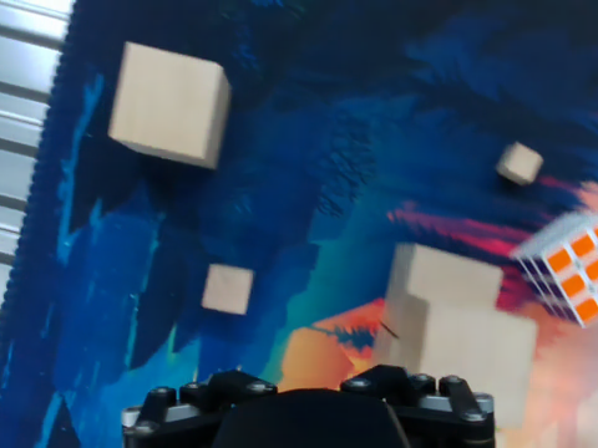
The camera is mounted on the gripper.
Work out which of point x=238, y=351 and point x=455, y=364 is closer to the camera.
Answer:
Point x=455, y=364
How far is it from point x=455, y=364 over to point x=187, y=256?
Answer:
Roughly 21.0 cm
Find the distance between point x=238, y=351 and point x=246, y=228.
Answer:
Roughly 9.2 cm
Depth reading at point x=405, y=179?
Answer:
Roughly 42.6 cm
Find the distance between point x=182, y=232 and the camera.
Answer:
Roughly 42.0 cm
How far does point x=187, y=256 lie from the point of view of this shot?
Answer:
Roughly 42.0 cm
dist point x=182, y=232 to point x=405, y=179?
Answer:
Roughly 17.2 cm
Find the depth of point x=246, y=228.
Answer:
Roughly 42.1 cm
